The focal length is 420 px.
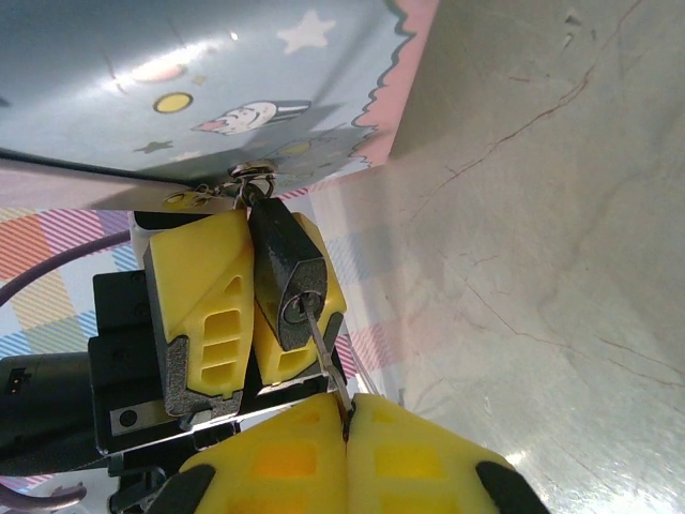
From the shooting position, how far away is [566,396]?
0.349ft

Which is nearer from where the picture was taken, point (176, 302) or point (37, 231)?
point (176, 302)

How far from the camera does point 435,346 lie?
211mm

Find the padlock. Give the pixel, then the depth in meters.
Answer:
(285, 273), 0.099 meters

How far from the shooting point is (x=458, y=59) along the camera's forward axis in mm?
109

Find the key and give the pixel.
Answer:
(336,376)

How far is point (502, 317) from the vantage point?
0.13m

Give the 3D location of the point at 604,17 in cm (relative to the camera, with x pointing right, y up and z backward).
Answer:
(4.1, 3.7, -6.4)

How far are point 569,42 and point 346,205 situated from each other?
27.5 centimetres

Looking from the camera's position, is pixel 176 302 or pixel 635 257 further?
pixel 176 302

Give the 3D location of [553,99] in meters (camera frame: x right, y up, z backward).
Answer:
(0.042, 0.031, -0.080)

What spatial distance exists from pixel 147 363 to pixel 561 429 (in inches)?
5.55

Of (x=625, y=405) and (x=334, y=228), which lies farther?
(x=334, y=228)

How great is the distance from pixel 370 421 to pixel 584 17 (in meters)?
0.08

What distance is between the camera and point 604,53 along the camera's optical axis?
0.217 ft

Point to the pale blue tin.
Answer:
(161,75)

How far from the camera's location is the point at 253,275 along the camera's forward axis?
4.48 inches

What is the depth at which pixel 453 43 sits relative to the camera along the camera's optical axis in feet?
0.36

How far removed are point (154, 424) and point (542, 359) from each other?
0.13 metres

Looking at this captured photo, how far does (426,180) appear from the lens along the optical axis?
0.16m
